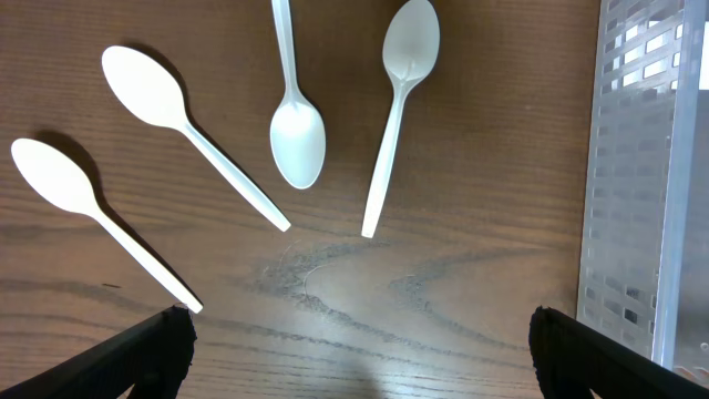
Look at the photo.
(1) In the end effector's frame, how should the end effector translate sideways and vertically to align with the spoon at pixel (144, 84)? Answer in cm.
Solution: left by 14.6 centimeters / up by 3.5 centimeters
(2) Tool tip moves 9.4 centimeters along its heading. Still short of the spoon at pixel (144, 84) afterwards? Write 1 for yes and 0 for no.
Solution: 1
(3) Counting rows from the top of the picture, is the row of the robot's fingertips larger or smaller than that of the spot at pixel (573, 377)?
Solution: smaller
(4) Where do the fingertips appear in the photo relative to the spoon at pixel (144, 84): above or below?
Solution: below
